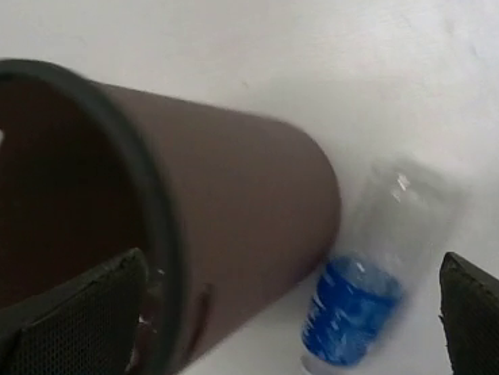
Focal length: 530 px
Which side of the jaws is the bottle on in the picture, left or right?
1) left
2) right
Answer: 2)
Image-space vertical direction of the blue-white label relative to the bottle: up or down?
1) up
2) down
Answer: 2)
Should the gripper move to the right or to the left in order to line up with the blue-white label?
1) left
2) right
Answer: 2)
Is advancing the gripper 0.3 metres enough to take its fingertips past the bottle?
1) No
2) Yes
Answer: 2)
